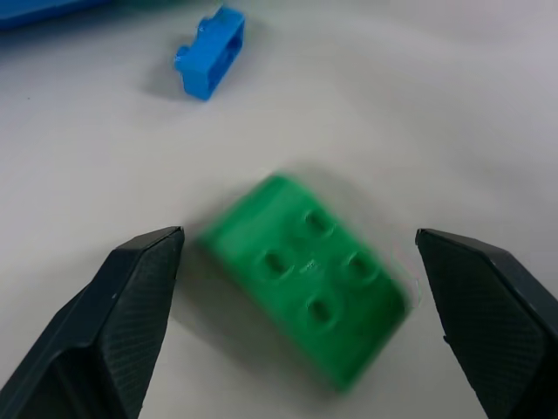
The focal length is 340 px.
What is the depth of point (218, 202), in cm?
11.5
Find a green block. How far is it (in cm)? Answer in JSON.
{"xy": [326, 290], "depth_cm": 9.2}
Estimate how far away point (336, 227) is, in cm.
9.9
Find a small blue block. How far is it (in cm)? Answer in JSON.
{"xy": [204, 61], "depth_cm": 12.0}
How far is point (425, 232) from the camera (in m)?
0.101
